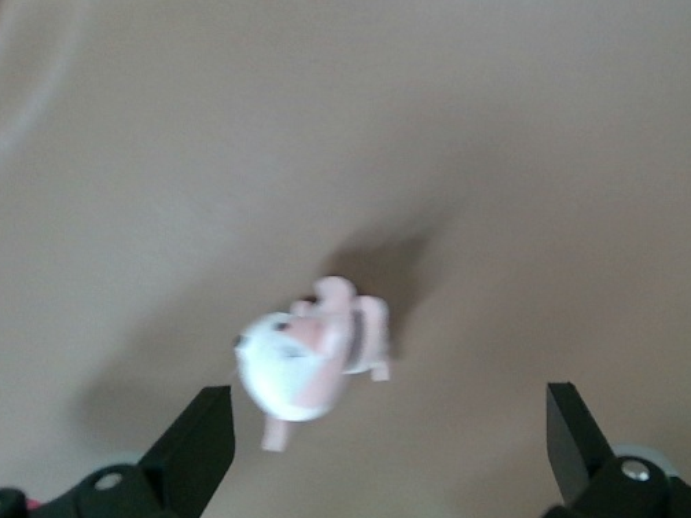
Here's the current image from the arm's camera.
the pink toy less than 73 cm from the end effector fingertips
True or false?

true

